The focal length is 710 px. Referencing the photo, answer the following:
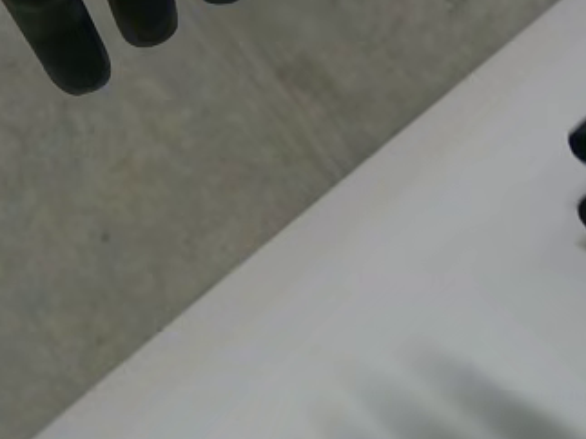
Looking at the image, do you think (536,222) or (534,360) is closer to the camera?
(534,360)

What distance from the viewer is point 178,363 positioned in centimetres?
57.0

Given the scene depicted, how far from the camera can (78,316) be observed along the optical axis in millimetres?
665

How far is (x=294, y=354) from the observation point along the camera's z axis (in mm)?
434

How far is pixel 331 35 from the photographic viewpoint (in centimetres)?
69.9

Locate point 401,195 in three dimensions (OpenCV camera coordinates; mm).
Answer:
(85, -19, 551)

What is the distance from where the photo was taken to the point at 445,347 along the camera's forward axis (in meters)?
0.329

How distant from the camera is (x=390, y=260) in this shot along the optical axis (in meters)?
0.459

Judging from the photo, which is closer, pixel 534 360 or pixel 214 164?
pixel 534 360

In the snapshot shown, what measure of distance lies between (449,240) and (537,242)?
79 mm

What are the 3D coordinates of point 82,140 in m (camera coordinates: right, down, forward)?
(-0.184, -0.069, 0.650)

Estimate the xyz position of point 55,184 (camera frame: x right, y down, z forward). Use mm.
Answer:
(-207, -30, 648)

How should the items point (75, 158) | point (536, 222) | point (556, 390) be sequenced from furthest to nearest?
point (75, 158)
point (536, 222)
point (556, 390)

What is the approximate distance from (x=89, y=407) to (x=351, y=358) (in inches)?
13.31

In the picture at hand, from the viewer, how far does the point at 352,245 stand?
0.531 meters

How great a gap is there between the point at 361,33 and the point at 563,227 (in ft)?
1.347

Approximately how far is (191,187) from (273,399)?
318 mm

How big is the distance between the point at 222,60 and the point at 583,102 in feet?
1.113

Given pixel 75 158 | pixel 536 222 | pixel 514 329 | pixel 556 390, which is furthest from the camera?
pixel 75 158

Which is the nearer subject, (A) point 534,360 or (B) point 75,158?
(A) point 534,360

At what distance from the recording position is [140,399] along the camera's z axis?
0.554 m

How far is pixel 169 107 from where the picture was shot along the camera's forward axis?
0.667 meters

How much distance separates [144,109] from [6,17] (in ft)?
0.434
